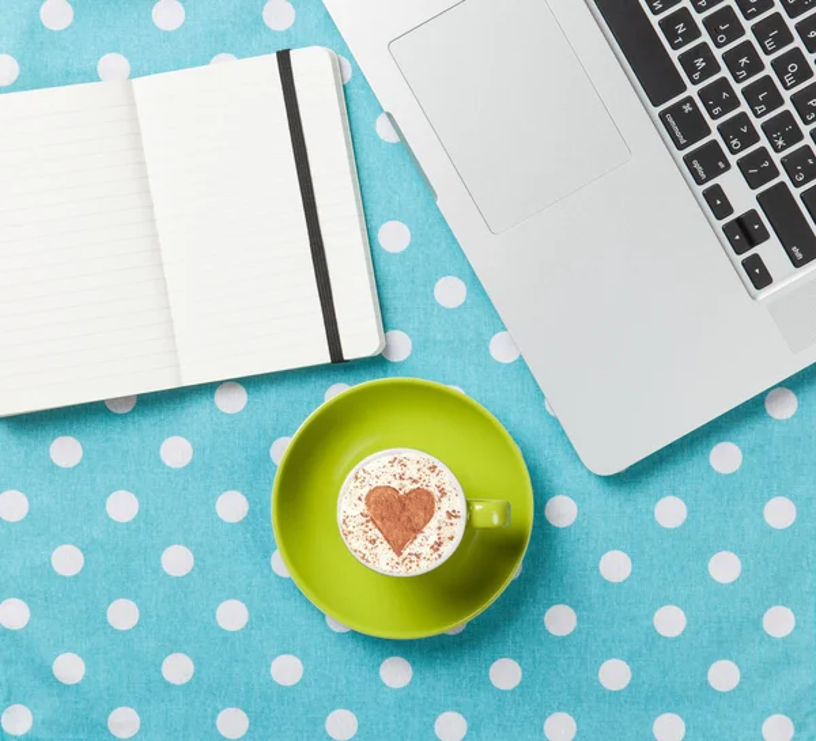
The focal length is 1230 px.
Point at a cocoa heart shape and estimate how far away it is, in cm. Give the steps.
Pixel: (400, 514)
Opposite edges: (366, 507), (431, 517)
Size in pixels = √((431 − 366)² + (517 − 507)²) = 66 px
Actual size ≈ 3.1 cm
Distance = focal length × actual size / size in pixels = 1230 × 3.1 / 66 = 57.8 cm
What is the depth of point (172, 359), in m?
0.611
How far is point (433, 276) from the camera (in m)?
0.619
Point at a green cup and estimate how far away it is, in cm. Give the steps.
Pixel: (468, 506)
Opposite edges: (340, 492), (509, 522)
Size in pixels = √((509 − 340)² + (522 − 492)²) = 172 px
Actual size ≈ 8.0 cm
Distance = focal length × actual size / size in pixels = 1230 × 8.0 / 172 = 57.2 cm
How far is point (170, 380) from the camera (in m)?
0.611
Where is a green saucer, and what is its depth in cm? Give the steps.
Pixel: (365, 438)
Opposite edges: (389, 636), (408, 378)
Size in pixels = √((408 − 389)² + (636 − 378)²) = 259 px
Actual size ≈ 13.0 cm
Distance = focal length × actual size / size in pixels = 1230 × 13.0 / 259 = 61.7 cm
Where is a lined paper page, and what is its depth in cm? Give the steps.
Pixel: (235, 219)
Opposite edges: (211, 67), (260, 371)
Size in pixels = √((260 − 211)² + (371 − 67)²) = 308 px
Actual size ≈ 15.2 cm
Distance = focal length × actual size / size in pixels = 1230 × 15.2 / 308 = 60.7 cm
